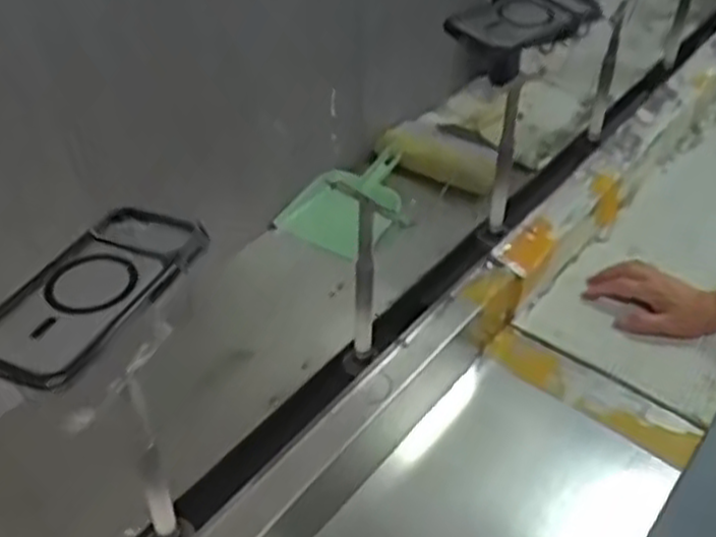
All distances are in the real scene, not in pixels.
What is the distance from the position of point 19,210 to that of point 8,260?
45mm

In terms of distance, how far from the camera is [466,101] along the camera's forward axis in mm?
1127

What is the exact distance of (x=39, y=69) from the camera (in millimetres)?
650

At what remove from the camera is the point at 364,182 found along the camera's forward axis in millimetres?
984

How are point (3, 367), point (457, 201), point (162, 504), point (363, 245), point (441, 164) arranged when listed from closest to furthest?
1. point (3, 367)
2. point (162, 504)
3. point (363, 245)
4. point (457, 201)
5. point (441, 164)

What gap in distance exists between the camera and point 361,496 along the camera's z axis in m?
1.001

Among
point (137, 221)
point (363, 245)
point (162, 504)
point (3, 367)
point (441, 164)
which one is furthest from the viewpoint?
point (441, 164)

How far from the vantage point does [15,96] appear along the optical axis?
25.22 inches

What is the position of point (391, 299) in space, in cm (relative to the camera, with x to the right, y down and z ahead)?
(3.6, 3.4, 87.7)

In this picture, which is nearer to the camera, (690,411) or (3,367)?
(3,367)

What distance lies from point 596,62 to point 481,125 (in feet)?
0.583

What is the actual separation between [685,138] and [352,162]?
1.718 ft

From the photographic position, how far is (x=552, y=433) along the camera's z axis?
89.5cm

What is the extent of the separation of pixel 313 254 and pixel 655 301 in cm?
39.6

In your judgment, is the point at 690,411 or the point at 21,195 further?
the point at 690,411

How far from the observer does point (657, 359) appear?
897 millimetres

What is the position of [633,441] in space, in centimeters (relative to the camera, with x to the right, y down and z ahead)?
(28.8, 18.2, 84.3)

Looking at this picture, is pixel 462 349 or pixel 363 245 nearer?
pixel 363 245

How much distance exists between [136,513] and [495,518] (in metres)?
0.487

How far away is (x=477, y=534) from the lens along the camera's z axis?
99.2 cm

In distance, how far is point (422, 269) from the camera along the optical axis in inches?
36.46

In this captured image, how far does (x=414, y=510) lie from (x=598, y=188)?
0.477 metres

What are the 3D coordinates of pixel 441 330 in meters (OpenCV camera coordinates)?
(0.089, 0.065, 0.857)
